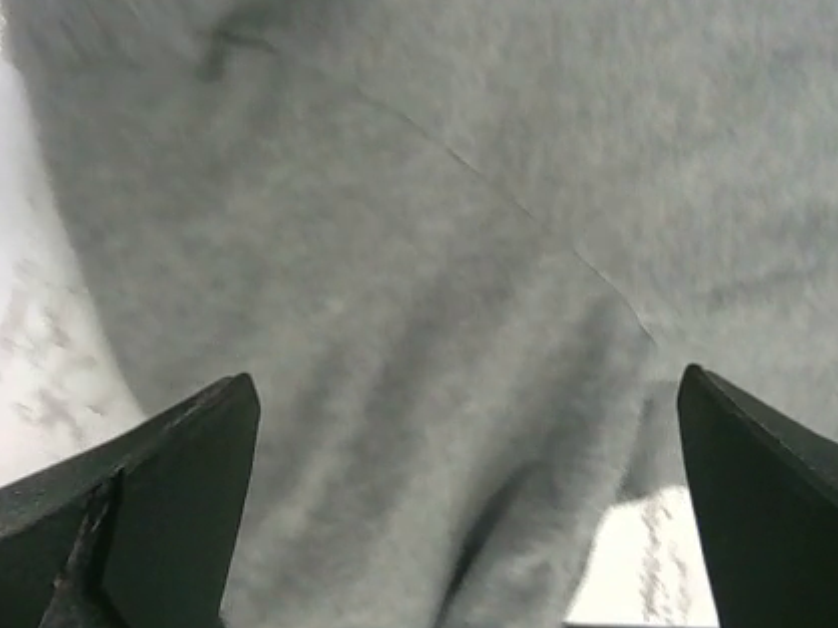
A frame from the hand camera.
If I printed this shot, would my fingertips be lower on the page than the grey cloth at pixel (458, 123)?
Yes.
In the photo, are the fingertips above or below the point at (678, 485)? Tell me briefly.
In the photo, the fingertips are above the point at (678, 485).
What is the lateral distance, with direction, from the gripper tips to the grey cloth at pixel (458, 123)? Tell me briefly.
Looks like 2 millimeters to the left.
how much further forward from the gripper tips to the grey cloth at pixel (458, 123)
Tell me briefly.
101 millimeters more.
